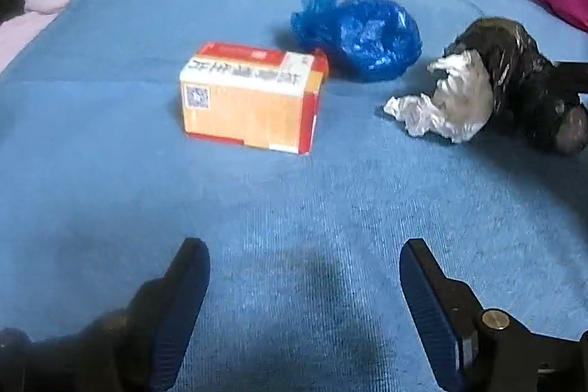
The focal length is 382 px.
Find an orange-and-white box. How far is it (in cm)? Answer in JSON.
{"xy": [250, 98], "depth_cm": 21.1}
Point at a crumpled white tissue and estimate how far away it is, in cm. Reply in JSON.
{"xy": [445, 100], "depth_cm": 22.4}
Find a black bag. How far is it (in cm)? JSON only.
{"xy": [525, 83], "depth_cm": 21.8}
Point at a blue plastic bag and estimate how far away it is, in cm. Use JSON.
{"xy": [364, 32], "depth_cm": 26.1}
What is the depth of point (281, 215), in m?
0.20
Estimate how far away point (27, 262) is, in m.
0.16
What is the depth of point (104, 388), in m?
0.05
